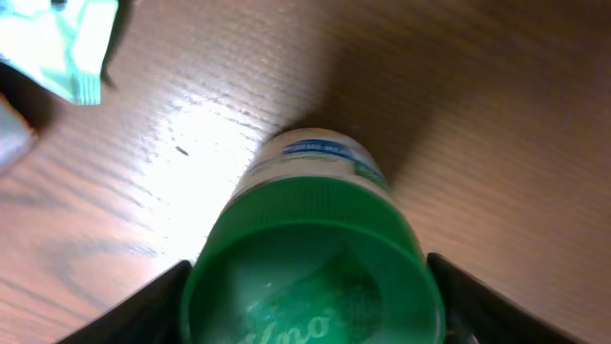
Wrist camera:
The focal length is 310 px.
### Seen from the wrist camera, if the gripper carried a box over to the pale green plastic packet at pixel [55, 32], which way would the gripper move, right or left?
left

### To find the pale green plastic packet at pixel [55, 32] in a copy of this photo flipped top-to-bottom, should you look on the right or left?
left

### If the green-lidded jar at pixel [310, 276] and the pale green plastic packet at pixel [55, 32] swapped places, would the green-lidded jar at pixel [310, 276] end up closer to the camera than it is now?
no

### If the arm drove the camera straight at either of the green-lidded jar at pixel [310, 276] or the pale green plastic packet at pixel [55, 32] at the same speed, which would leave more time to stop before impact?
the pale green plastic packet

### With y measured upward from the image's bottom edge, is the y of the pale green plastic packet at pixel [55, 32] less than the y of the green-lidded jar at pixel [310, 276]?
no

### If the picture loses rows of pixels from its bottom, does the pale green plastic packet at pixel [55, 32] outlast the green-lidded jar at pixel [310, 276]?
yes

